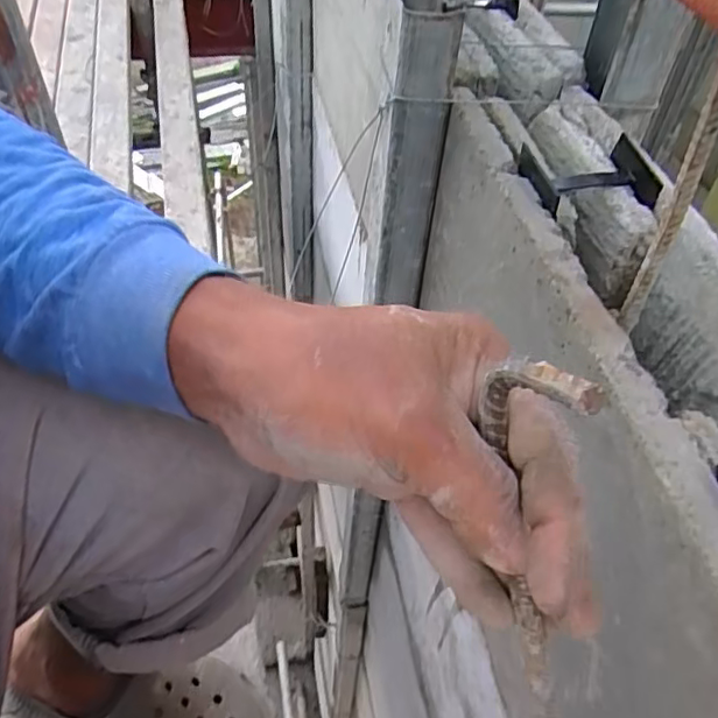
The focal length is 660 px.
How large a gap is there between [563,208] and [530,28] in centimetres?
25.7

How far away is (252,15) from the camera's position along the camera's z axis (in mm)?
1979

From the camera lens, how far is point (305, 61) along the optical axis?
4.017 ft

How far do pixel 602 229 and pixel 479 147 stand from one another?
10.6cm

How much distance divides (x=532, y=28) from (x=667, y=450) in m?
0.448

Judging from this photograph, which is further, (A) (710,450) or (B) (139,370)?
(A) (710,450)

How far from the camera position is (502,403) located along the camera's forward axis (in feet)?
0.692

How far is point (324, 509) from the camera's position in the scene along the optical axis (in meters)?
2.181

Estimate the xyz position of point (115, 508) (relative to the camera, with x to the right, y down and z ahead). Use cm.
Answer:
(-11.8, 7.3, 32.3)

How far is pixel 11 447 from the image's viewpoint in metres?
0.335

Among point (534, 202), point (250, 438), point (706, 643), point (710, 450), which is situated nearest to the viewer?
point (250, 438)

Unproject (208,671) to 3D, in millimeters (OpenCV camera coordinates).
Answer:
(-151, 313, 672)

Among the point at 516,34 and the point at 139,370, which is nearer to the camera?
the point at 139,370

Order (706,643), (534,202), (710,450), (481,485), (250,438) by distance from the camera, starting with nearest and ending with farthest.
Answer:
(481,485) < (250,438) < (706,643) < (710,450) < (534,202)

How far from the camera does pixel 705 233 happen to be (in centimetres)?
41.6

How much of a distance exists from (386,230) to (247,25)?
66.10 inches

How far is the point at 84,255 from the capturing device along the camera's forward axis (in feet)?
0.824

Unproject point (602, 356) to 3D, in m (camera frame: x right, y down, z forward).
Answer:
(0.129, -0.002, 0.351)

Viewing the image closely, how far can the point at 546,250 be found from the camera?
15.90 inches

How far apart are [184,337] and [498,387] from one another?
0.355ft

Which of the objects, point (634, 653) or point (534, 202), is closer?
point (634, 653)

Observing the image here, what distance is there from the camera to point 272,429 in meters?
0.215
